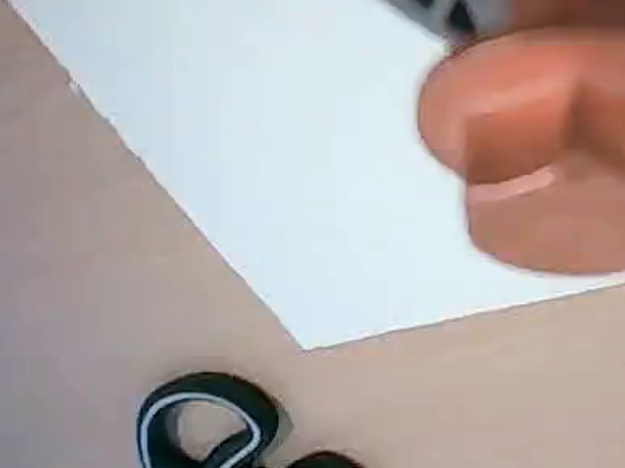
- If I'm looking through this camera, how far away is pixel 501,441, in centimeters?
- Approximately 24.2 cm.
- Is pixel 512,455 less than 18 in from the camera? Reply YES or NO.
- YES
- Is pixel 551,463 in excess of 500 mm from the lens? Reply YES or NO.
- NO
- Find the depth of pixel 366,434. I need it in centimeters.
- About 25.7 cm from the camera.
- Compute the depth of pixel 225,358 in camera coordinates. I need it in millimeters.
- Roughly 260 mm from the viewpoint.
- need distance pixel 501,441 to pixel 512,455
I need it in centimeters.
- I get 0.7 cm.
